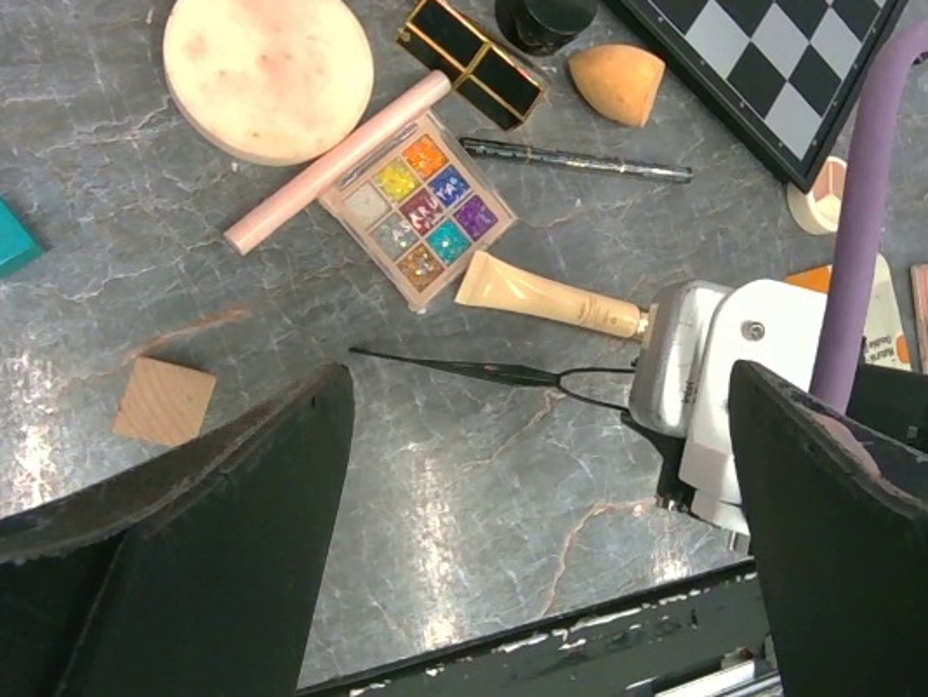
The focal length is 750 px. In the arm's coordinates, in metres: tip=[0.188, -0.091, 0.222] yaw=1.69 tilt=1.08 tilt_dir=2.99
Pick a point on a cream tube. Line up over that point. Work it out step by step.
Cream tube: at (501, 287)
Going straight down, the gripper lands at: (331, 380)
Error right in the image: about 0.078 m
Error up in the image: about 0.044 m
Image right, in the arm's axes = (cos(yaw), sin(yaw)) = (cos(1.69), sin(1.69)) = (-0.119, 0.993)
Image up, in the arm's axes = (-sin(yaw), cos(yaw)) = (-0.993, -0.119)
Move = error right * image right + error up * image up = 0.078 * (-0.119, 0.993) + 0.044 * (-0.993, -0.119) = (-0.053, 0.072) m
Target = tip + move = (0.188, -0.091) + (-0.053, 0.072) = (0.135, -0.019) m
Length of the move = sqrt((-0.053)^2 + 0.072^2) = 0.089 m
Already lined up (within 0.02 m)? 0.089 >= 0.02, so no
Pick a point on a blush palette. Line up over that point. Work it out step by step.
Blush palette: at (414, 202)
Going straight down, the gripper lands at: (331, 380)
Error right in the image: about 0.035 m
Error up in the image: about 0.084 m
Image right, in the arm's axes = (cos(yaw), sin(yaw)) = (cos(1.69), sin(1.69)) = (-0.119, 0.993)
Image up, in the arm's axes = (-sin(yaw), cos(yaw)) = (-0.993, -0.119)
Move = error right * image right + error up * image up = 0.035 * (-0.119, 0.993) + 0.084 * (-0.993, -0.119) = (-0.088, 0.025) m
Target = tip + move = (0.188, -0.091) + (-0.088, 0.025) = (0.100, -0.066) m
Length of the move = sqrt((-0.088)^2 + 0.025^2) = 0.091 m
Already lined up (within 0.02 m)? 0.091 >= 0.02, so no
